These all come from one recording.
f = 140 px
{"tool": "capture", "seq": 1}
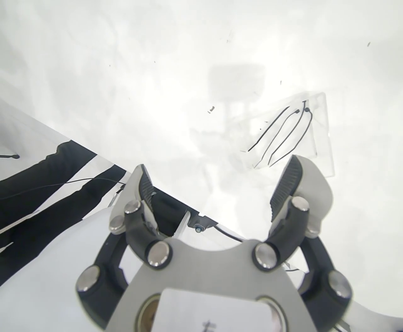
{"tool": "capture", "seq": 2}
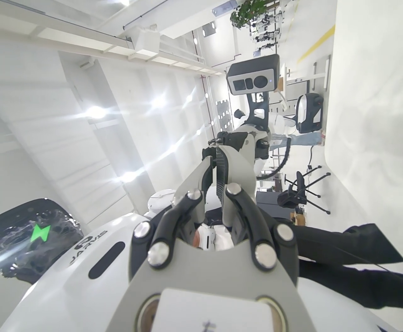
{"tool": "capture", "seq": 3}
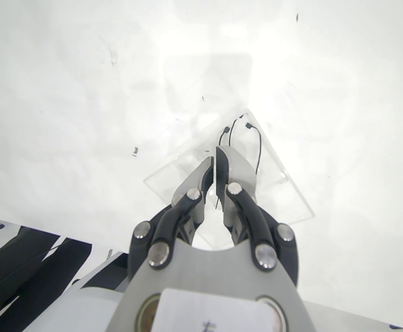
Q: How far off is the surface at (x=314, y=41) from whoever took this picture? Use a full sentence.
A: The distance from the camera to the surface at (x=314, y=41) is 91 millimetres.
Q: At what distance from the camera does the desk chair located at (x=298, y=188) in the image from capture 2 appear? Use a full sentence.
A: The desk chair located at (x=298, y=188) in the image from capture 2 appears at a camera distance of 2446 millimetres.
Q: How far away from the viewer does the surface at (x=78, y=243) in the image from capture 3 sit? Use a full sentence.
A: The surface at (x=78, y=243) in the image from capture 3 is at a depth of 757 millimetres.
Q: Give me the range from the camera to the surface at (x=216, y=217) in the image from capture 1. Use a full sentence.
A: Seen from the camera, the surface at (x=216, y=217) in the image from capture 1 lies at a depth of 285 millimetres.
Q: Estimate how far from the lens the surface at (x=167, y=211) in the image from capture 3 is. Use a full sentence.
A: Seen from the camera, the surface at (x=167, y=211) in the image from capture 3 lies at a depth of 78 millimetres.
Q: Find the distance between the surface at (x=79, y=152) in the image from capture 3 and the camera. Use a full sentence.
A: The estimated depth of the surface at (x=79, y=152) in the image from capture 3 from the camera is 156 millimetres.
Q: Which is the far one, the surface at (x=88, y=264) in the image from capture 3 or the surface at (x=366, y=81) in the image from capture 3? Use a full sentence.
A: Of the surface at (x=88, y=264) in the image from capture 3 and the surface at (x=366, y=81) in the image from capture 3, the one farther from the camera is the surface at (x=88, y=264) in the image from capture 3.
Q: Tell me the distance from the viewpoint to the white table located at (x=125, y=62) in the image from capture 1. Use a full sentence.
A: From the lens, the white table located at (x=125, y=62) in the image from capture 1 is about 199 millimetres away.
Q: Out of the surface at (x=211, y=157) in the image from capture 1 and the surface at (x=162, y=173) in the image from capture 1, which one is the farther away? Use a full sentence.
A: Between the surface at (x=211, y=157) in the image from capture 1 and the surface at (x=162, y=173) in the image from capture 1, the object deeper in the scene is the surface at (x=162, y=173) in the image from capture 1.
